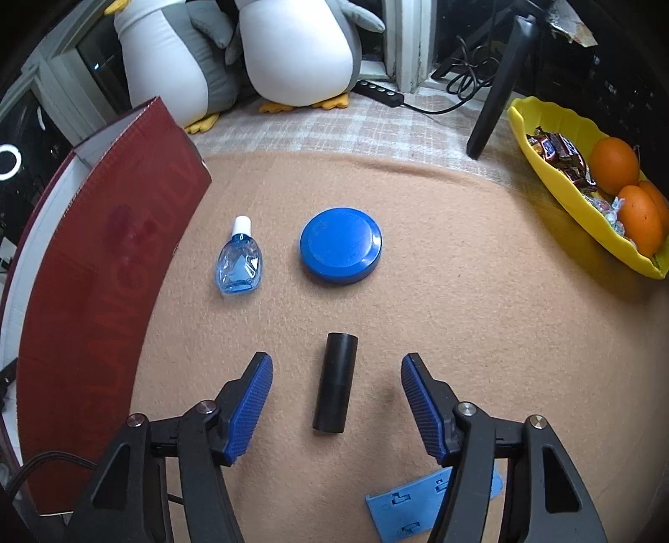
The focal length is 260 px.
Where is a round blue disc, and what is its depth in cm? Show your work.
Location: (340, 242)
Edge pixels: (300, 245), (381, 245)
Size in the image = 381 - 300 = 81 px
Physical size ≈ 4.9 cm
Depth = focal length × physical size / size in the image = 260 × 4.9 / 81 = 15.7 cm
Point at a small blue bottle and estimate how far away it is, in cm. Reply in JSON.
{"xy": [238, 274], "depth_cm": 15.3}
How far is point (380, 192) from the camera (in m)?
0.18
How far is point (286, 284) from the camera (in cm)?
16.1
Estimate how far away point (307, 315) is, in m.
0.15
